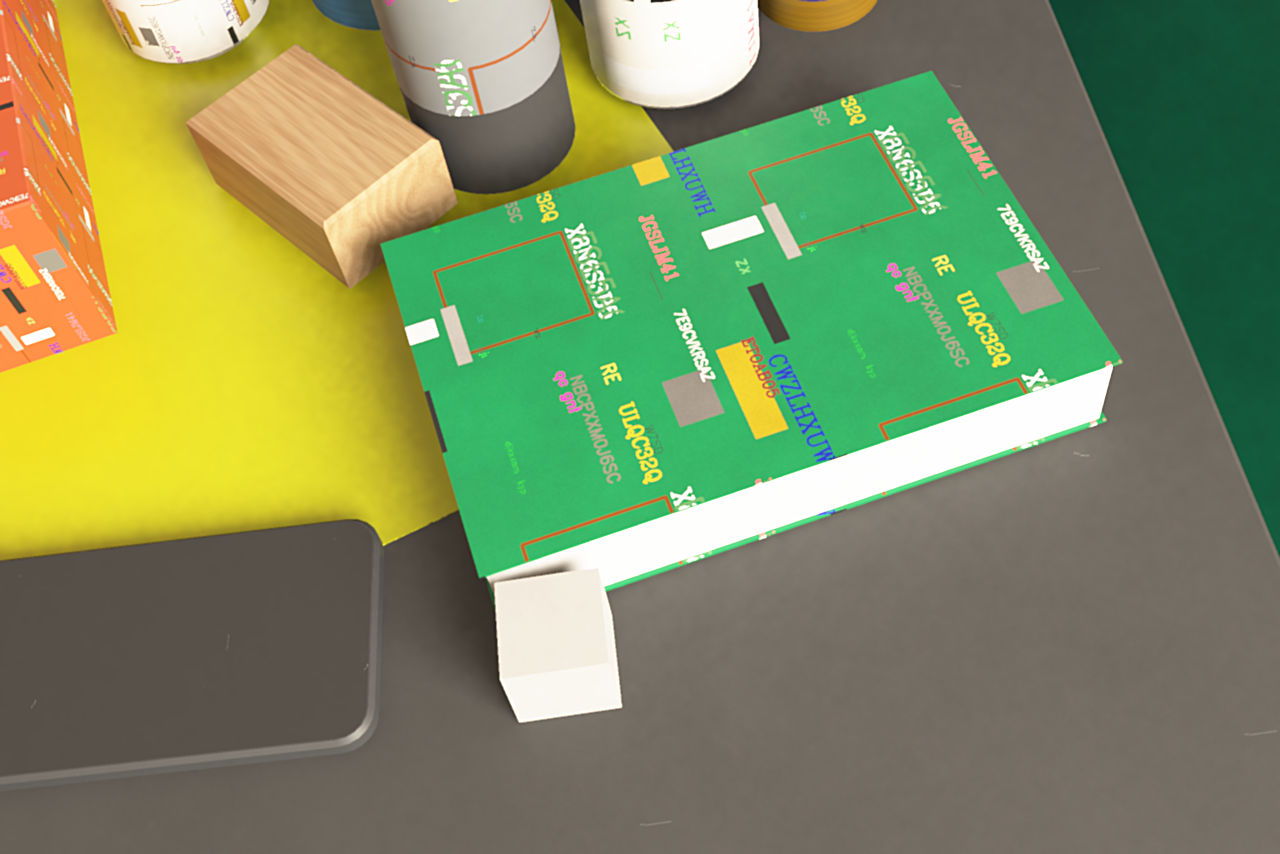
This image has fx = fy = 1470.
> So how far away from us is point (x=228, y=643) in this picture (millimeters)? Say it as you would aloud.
four hundred forty-three millimetres
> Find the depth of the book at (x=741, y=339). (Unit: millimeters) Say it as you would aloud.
four hundred fifty-seven millimetres
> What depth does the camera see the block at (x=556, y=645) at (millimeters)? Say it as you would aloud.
four hundred seven millimetres
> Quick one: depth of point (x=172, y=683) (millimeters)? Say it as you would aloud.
four hundred thirty-eight millimetres
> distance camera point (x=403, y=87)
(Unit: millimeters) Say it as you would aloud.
five hundred twenty millimetres
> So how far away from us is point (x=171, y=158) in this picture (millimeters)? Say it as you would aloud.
five hundred seventy-six millimetres
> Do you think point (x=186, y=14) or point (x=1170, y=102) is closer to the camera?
point (x=186, y=14)
